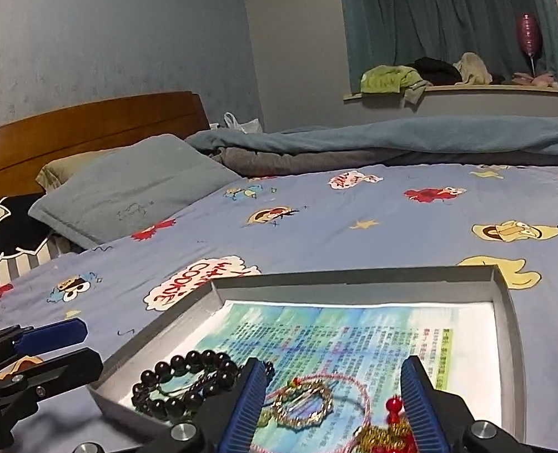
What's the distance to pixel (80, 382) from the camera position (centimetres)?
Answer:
Around 14.4 cm
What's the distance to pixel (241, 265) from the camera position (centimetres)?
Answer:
Around 48.4 cm
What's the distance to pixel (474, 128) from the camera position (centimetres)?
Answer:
Around 91.8 cm
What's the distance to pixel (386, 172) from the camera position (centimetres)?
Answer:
Around 95.9 cm
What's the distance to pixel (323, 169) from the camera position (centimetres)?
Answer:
Around 115.5 cm
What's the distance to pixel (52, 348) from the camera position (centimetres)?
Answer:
Around 20.1 cm
